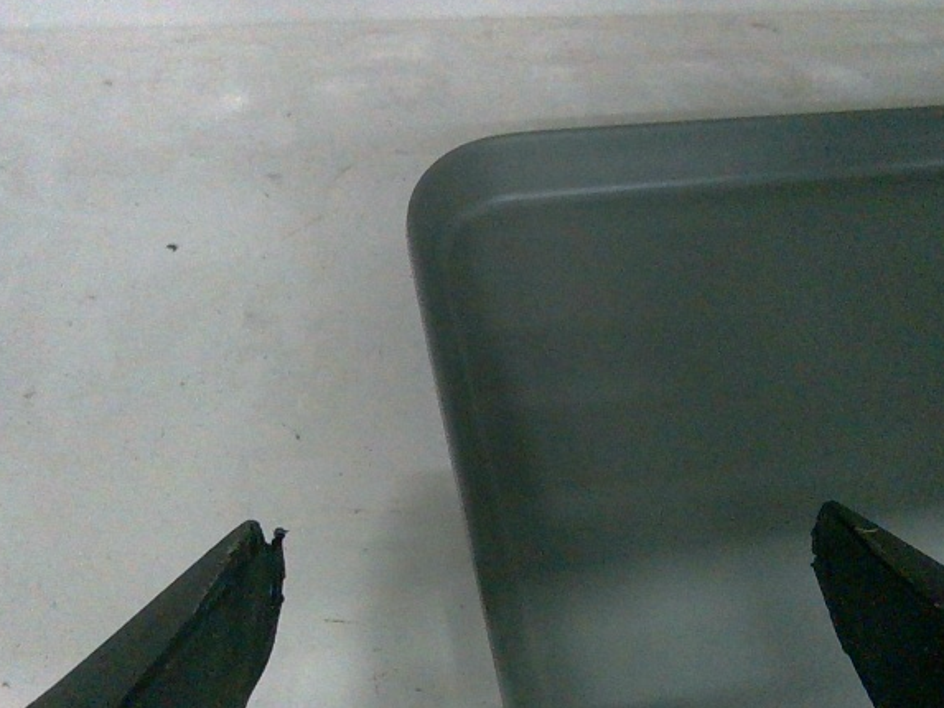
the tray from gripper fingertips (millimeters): 79
